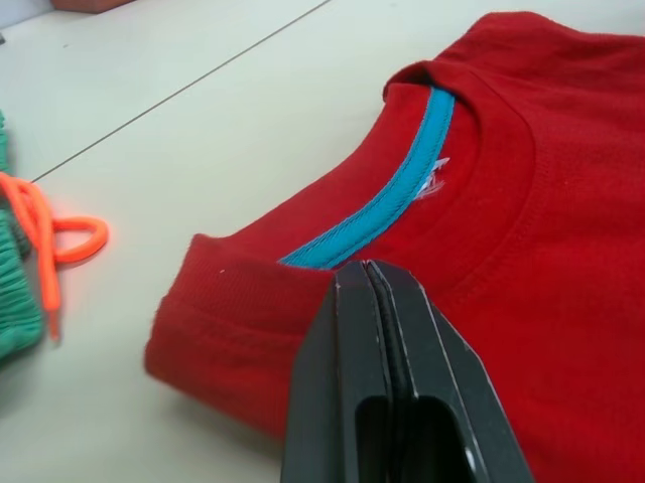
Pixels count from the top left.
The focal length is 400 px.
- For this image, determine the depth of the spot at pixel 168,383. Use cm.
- 9.7 cm
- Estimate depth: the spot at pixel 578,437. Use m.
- 0.079 m
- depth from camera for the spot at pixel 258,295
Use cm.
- 10.0 cm
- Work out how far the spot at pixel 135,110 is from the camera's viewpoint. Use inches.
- 9.9 in
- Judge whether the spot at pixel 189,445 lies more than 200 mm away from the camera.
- nope
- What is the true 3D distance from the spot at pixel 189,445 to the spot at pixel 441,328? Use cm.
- 6.5 cm
